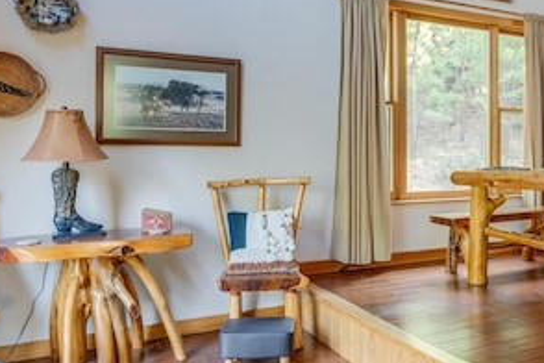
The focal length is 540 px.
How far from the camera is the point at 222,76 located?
3621mm

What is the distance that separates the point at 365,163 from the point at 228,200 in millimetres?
1012

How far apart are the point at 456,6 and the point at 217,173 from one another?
8.01 feet

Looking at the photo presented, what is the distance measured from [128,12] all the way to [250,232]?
5.04 feet

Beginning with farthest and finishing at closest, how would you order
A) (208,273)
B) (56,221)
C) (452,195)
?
(452,195)
(208,273)
(56,221)

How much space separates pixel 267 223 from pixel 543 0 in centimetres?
344

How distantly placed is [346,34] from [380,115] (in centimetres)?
65

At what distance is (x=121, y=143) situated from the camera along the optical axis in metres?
3.44

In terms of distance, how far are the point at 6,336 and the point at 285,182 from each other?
1753 millimetres

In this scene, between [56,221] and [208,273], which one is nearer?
[56,221]

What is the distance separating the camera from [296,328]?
127 inches

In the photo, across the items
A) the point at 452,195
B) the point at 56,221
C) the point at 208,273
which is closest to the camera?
the point at 56,221

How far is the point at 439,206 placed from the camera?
4.42 meters

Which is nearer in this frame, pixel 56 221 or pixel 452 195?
pixel 56 221

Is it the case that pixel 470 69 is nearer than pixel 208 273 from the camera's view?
No

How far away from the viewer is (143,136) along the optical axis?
3.48 metres

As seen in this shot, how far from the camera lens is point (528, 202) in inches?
183

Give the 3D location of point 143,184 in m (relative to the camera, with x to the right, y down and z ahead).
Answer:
(-0.76, 0.01, 3.49)

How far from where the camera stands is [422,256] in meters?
4.35

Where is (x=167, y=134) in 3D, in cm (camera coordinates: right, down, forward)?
(-63, -30, 353)

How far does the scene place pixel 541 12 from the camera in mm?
4623

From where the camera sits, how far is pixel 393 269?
161 inches

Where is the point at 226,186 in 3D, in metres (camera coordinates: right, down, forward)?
(-0.26, 0.02, 3.49)
